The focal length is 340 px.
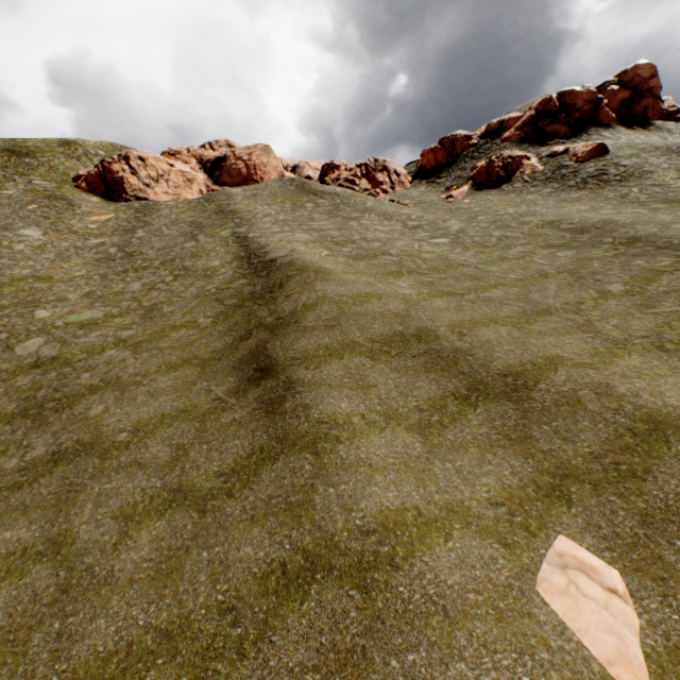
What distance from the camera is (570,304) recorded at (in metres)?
14.8

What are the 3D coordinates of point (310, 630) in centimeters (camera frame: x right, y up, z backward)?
(-50, -502, -588)

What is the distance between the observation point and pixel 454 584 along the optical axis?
6141 millimetres

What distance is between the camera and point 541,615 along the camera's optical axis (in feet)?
19.3

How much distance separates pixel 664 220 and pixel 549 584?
2395 centimetres

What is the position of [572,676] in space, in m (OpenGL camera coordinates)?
(3.54, -5.13, -5.18)

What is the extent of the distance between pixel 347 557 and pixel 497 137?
169 feet

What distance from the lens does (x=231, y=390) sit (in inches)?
469

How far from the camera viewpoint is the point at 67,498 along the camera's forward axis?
934 centimetres

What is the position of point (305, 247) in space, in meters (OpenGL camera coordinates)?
(-2.24, 6.02, -22.02)

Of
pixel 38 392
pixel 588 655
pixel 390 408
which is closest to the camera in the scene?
pixel 588 655

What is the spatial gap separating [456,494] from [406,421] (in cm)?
253

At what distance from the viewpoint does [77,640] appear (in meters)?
6.54

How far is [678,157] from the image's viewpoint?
93.6ft

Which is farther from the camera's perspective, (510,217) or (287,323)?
(510,217)

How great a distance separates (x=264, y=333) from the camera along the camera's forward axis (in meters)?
13.9

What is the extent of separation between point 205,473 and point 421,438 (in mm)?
5966

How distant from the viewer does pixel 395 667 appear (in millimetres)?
5273

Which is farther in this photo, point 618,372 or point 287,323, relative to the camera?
point 287,323

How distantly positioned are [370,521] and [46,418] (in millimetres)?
12449

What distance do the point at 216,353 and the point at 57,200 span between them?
117ft

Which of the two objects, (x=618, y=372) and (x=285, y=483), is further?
(x=618, y=372)

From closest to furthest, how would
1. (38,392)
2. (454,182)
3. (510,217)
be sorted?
(38,392) < (510,217) < (454,182)
